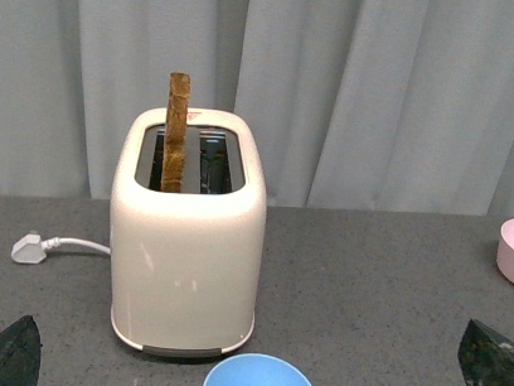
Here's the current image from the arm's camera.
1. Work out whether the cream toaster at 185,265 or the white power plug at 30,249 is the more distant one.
The white power plug
